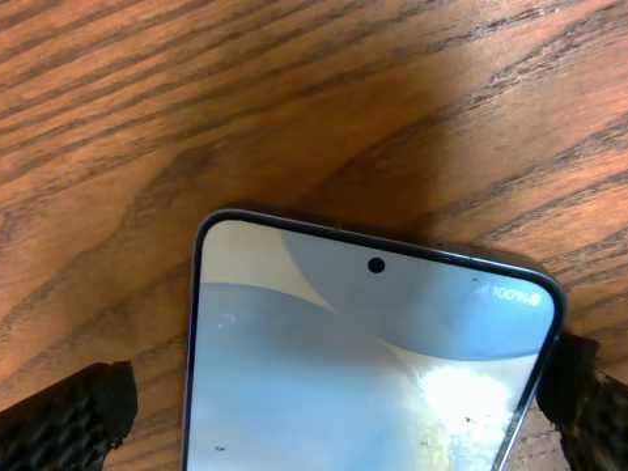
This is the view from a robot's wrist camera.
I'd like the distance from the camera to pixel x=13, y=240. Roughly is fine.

0.10 metres.

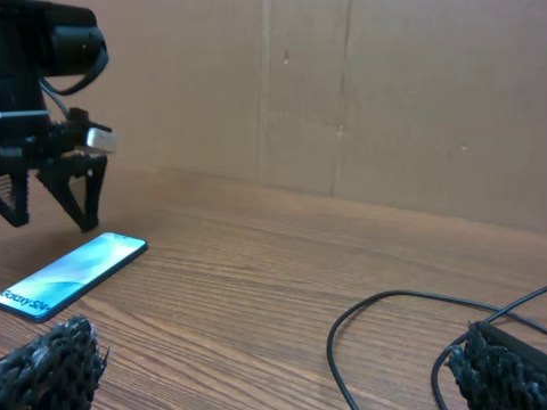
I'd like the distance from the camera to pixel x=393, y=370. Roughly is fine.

0.32 metres.

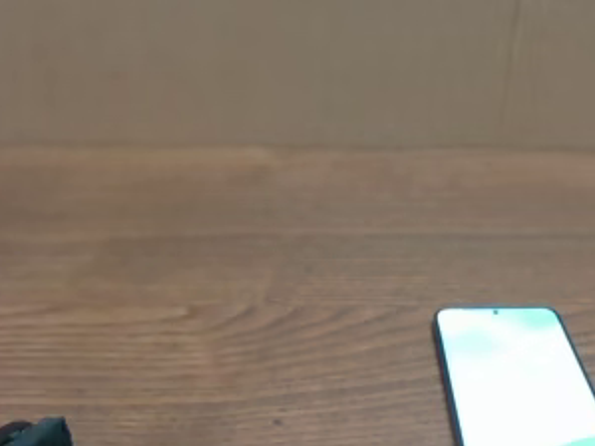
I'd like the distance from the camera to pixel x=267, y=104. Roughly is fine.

0.59 metres.

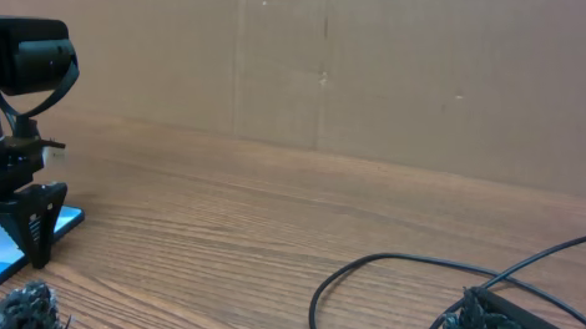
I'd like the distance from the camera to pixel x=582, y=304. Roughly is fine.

0.38 metres.

